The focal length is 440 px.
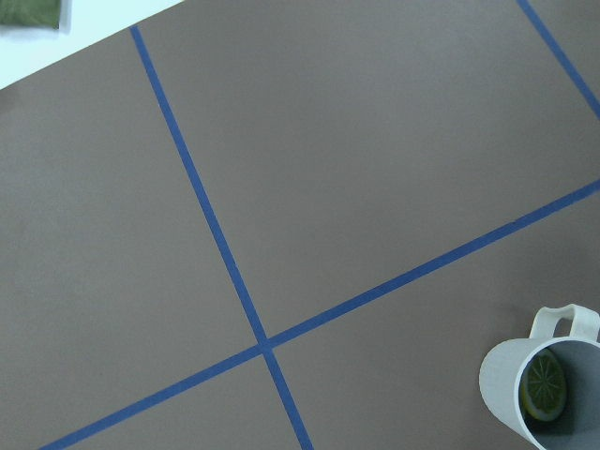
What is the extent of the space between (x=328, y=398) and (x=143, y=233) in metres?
0.25

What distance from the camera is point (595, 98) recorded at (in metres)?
0.44

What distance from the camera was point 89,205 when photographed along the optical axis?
470 millimetres

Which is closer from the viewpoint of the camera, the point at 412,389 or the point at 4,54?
the point at 412,389

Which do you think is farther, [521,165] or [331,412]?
[521,165]

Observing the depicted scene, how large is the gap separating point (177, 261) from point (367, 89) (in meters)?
0.27

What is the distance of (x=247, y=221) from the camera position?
0.45 meters

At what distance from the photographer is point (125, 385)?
42.2 centimetres

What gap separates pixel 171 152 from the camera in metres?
0.47

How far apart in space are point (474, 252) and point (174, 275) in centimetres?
29.6

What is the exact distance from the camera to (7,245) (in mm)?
468

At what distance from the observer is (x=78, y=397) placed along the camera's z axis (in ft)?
1.39

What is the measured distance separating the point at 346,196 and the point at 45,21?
42.5 cm

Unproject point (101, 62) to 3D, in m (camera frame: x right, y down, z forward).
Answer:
(-0.233, -0.194, 0.511)

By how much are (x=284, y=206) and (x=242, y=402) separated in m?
0.19

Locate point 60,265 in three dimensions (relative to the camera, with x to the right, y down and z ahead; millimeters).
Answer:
(-252, 40, 457)

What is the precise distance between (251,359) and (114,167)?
0.26 metres

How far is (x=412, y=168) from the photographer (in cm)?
44.4

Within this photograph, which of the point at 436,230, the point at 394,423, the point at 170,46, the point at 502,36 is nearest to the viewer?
the point at 394,423

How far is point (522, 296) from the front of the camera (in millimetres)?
405

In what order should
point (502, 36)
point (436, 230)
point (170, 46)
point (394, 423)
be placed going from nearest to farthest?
point (394, 423) → point (436, 230) → point (502, 36) → point (170, 46)

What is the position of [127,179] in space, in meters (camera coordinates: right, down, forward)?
(-0.188, -0.052, 0.472)

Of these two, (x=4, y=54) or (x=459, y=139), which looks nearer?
(x=459, y=139)
